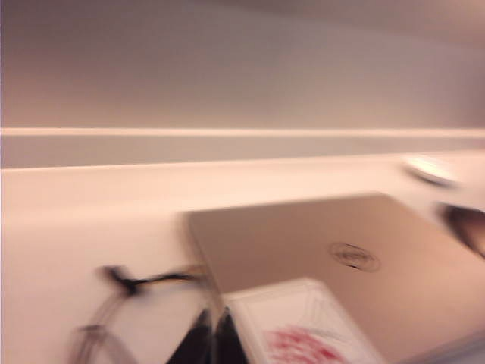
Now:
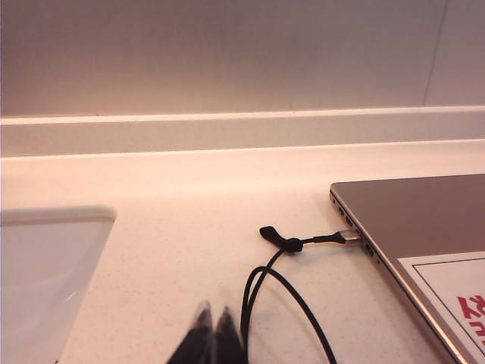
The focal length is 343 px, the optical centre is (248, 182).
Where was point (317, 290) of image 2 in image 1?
[157, 334]
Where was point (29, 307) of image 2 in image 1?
out of view
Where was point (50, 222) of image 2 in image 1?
out of view
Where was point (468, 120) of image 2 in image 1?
[319, 143]
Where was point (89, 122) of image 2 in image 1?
out of view
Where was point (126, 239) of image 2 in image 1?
out of view
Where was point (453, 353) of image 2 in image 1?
out of view
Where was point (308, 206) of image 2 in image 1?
[165, 236]
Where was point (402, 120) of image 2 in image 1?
[264, 142]
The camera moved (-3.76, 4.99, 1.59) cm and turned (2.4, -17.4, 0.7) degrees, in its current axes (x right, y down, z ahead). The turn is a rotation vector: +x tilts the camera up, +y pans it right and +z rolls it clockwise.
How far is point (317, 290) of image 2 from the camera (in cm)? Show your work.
Match in image 1: (157, 334)
Lens distortion: small
Without the rotation = (157, 334) rotated by (-2.4, 17.4, -0.7) degrees = (264, 347)
Parallax in y = 347 - 290 = 57 px
Pixels from centre = 347 - 182 = 165 px
Depth = (focal length · move down - pixels from centre · move ahead) / parallax = (343 · 4.99 - 165 · 1.59) / 57 = (1711.57 - 262.35) / 57 = 1449.22 / 57 = 25.4 cm
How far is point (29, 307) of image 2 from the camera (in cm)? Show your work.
Match in image 1: out of view, so can't triangulate
Depth ≈ 24.4 cm
